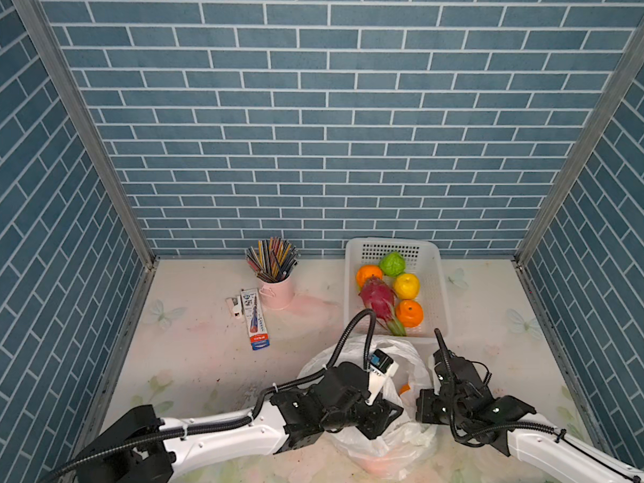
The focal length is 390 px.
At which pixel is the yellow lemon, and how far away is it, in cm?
(406, 284), 108.0 cm
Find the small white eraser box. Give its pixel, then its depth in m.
(235, 308), 1.082 m
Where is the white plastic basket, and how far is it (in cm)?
(423, 258), 116.1 cm
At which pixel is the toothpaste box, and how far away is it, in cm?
(254, 314), 107.9 cm
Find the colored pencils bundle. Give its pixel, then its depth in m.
(272, 259), 1.055 m
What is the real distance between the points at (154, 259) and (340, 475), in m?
0.870
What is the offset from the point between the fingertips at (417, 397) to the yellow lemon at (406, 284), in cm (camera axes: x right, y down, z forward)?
2.1, -25.5, 21.1
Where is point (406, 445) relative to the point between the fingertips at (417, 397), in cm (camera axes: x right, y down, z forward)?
-4.0, 7.8, -6.9
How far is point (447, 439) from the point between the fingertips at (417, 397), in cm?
11.8
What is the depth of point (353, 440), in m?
0.748
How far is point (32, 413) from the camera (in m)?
0.767
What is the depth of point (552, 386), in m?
0.962
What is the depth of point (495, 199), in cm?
110.8
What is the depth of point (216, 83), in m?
0.866
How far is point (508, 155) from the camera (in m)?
1.002
